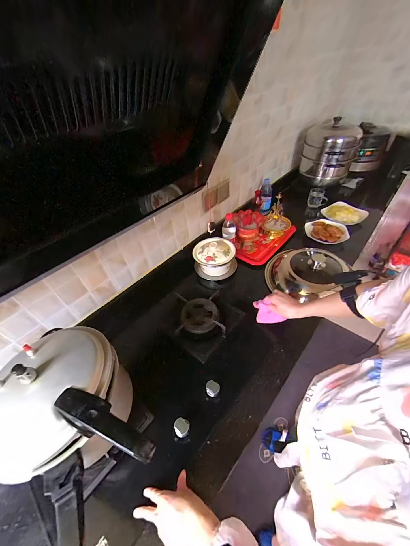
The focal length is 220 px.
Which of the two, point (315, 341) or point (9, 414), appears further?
point (315, 341)

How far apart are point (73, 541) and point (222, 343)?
0.505 m

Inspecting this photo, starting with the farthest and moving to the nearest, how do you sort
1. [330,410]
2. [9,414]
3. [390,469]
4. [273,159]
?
1. [273,159]
2. [9,414]
3. [330,410]
4. [390,469]

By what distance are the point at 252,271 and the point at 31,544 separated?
962 mm

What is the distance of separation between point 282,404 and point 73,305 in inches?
49.82

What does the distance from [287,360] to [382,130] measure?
1.592m

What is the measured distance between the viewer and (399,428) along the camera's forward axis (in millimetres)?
230

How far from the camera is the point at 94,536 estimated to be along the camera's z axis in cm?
45.0

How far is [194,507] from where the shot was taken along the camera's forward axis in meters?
0.394

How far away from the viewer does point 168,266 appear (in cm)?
91.4

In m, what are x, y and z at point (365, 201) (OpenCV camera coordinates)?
(1.142, -0.513, 1.539)

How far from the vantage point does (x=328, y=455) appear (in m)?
0.326

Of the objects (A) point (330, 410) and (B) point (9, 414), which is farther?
(B) point (9, 414)

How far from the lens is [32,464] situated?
36.0 centimetres

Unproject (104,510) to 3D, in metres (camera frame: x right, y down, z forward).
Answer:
(-0.224, 0.530, 0.482)

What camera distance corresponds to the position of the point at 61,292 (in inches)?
24.95

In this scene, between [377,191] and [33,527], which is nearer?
[33,527]

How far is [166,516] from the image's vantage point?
0.403 meters

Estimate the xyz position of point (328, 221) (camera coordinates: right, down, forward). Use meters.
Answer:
(0.634, -0.264, 1.112)

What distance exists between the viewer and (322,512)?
1.018ft

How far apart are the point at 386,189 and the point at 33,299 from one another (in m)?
2.047

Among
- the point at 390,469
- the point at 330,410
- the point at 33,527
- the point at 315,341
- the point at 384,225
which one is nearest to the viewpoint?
the point at 390,469

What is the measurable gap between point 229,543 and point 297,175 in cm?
159.2
